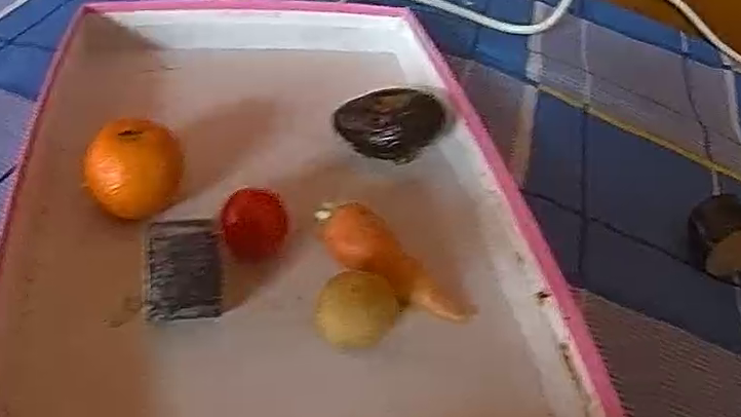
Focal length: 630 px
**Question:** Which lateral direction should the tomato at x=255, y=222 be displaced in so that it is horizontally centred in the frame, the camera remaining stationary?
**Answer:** right

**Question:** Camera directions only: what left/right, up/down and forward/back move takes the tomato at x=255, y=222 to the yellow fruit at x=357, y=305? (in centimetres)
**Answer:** right: 3.5, down: 2.7, back: 2.2

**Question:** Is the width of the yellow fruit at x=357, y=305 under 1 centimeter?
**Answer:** No.

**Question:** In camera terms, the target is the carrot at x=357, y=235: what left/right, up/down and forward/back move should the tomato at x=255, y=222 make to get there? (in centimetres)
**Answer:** right: 3.6, down: 0.5, forward: 0.3

